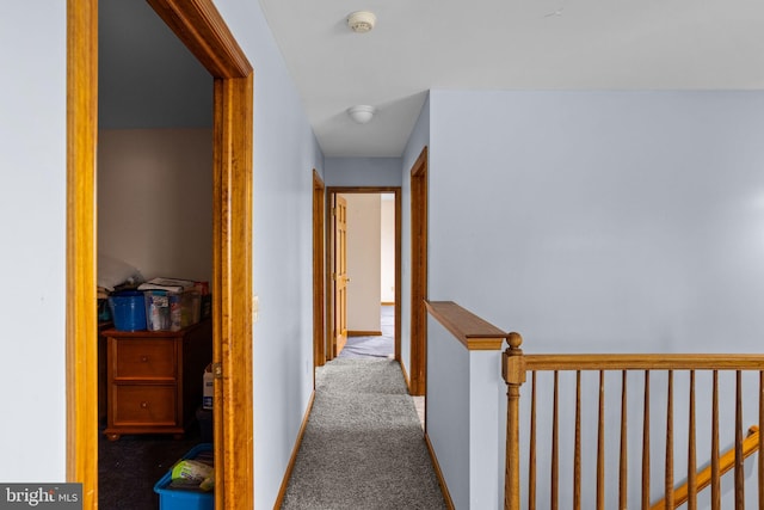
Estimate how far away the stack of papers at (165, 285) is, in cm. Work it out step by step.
Edges: (140, 284), (194, 287)
Real span: about 37.1 cm
Apparent span = sqrt((194 - 140)^2 + (287 - 284)^2) = 54 px
Focal length: about 430 px
Distance from the camera = focal length * real span / apparent span = 430 * 37.1 / 54 = 295.4 cm
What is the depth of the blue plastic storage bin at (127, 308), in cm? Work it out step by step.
Edges: (127, 289), (127, 332)
Real span: about 27.7 cm
Apparent span = 332 - 289 = 43 px
Distance from the camera = focal length * real span / apparent span = 430 * 27.7 / 43 = 277.0 cm
